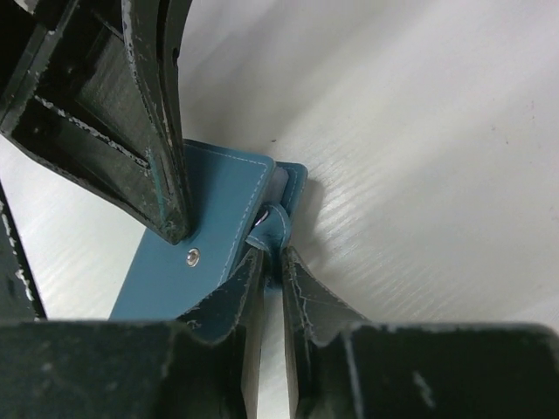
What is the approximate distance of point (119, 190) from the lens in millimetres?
161

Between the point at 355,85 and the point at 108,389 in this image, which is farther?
the point at 355,85

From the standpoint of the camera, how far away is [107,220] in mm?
222

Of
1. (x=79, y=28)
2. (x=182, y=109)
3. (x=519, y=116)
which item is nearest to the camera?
(x=79, y=28)

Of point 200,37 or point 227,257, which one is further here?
point 200,37

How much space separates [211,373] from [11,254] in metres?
0.26

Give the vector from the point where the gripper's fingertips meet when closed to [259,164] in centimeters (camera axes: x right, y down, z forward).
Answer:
(-0.5, -3.6, 0.7)

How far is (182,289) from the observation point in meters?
0.16

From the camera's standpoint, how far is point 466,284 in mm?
149

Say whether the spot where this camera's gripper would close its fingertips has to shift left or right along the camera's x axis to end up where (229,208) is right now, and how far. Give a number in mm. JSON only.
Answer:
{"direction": "left", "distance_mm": 18}

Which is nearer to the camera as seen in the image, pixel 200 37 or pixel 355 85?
pixel 355 85

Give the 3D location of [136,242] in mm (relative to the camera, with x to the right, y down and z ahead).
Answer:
(-80, 18, 211)

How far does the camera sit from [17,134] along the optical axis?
145 millimetres

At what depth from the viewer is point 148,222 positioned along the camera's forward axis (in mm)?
164

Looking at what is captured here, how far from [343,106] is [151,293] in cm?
12.6

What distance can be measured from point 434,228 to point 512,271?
0.03 m

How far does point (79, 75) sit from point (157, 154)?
43mm

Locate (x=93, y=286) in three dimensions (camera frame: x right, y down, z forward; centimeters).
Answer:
(-10.8, 4.5, 21.6)

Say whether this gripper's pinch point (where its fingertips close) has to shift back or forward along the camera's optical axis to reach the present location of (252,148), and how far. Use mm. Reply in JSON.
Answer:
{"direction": "forward", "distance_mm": 47}

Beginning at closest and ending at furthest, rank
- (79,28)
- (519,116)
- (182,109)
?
(79,28) < (519,116) < (182,109)

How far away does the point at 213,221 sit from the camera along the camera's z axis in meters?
0.16

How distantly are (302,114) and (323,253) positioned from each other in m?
0.07

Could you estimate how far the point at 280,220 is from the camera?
0.501 ft

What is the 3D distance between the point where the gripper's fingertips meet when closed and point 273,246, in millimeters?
3

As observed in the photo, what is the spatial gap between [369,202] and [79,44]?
13.2 centimetres

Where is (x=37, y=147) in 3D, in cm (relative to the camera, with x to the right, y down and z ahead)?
(-9.8, -2.5, 15.1)

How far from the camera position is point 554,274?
13.9cm
